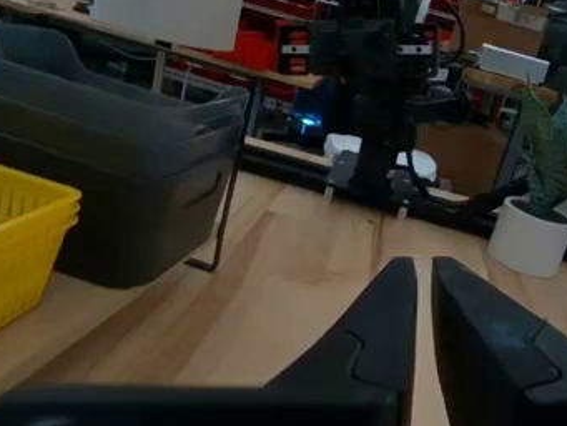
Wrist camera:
Looking at point <481, 125> and point <158, 348>, what sits nearer the lens is point <158, 348>.
The z-distance from the camera to point <330, 182> is seventy-seven centimetres.
Between point <55, 198> and point <64, 59>, the one closer to the camera is point <55, 198>.
A string stretched from point <64, 59> to point <158, 348> would measure twenty-six centimetres.
The camera is separated from point <2, 187> by thirty-four centimetres.
